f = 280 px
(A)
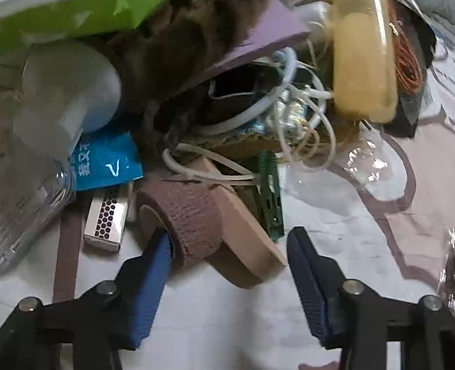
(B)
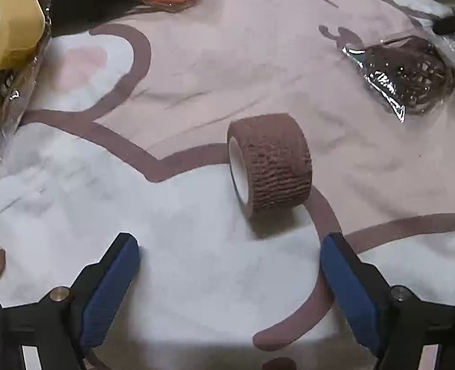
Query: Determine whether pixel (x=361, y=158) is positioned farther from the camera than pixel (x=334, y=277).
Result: yes
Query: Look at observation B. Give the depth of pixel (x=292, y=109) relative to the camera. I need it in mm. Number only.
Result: 150
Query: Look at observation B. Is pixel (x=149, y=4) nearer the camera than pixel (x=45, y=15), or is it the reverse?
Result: pixel (x=45, y=15)
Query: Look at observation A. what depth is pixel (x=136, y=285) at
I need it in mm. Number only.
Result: 81
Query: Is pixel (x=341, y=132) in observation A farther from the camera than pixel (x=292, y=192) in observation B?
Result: yes
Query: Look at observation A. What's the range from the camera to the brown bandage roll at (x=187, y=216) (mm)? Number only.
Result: 123
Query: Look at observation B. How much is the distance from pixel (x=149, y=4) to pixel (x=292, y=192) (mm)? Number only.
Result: 169
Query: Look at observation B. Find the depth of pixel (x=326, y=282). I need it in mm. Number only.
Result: 120
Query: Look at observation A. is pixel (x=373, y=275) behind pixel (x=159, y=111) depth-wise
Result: yes
